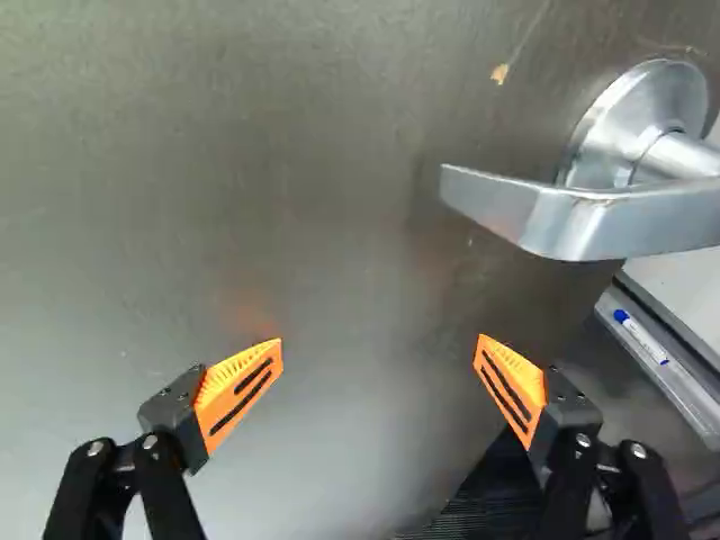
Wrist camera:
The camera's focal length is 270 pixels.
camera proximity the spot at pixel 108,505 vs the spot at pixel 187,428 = the spot at pixel 108,505
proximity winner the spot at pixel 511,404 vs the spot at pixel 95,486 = the spot at pixel 95,486
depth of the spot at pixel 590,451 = 99 millimetres
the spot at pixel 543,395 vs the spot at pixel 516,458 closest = the spot at pixel 543,395
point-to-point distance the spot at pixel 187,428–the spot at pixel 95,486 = 30 millimetres
